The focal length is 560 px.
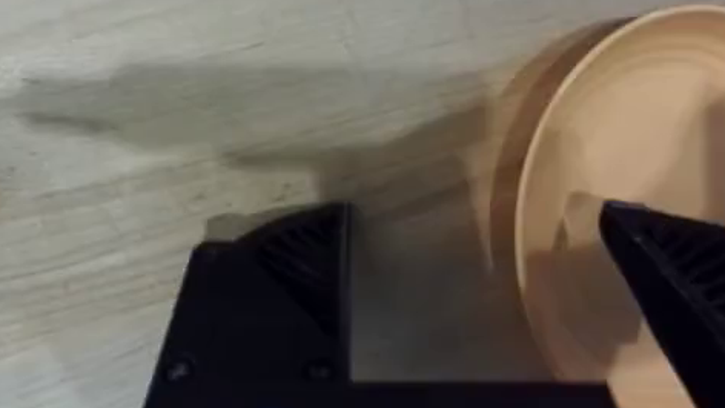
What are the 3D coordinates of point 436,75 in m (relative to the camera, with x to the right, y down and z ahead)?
(0.029, -0.050, 0.216)

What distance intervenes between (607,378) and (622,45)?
5.40 inches

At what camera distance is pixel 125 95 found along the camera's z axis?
7.26 inches

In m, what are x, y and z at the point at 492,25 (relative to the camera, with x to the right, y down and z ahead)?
(0.052, -0.071, 0.222)

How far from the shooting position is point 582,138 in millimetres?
232

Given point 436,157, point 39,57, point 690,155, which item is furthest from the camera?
point 690,155

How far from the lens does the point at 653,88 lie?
23.9cm

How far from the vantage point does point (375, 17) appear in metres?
0.21

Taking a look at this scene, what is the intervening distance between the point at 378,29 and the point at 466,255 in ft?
0.31

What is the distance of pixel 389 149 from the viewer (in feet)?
0.70

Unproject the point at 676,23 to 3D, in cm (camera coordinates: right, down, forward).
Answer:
(12.5, -7.2, 22.4)

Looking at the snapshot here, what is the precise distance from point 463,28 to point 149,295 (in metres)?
0.15

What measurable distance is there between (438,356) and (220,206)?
0.336 ft

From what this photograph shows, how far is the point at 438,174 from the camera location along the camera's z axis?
218mm

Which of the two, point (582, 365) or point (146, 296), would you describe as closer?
point (146, 296)

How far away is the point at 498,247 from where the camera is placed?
0.745 feet

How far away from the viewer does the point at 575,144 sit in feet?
0.76

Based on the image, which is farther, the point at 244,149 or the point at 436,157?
the point at 436,157

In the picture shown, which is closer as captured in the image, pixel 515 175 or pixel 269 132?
pixel 269 132

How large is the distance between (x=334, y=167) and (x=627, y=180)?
127mm

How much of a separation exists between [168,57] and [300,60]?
4.6cm

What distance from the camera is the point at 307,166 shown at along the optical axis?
0.667 feet

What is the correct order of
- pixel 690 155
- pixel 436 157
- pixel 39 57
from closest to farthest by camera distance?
1. pixel 39 57
2. pixel 436 157
3. pixel 690 155
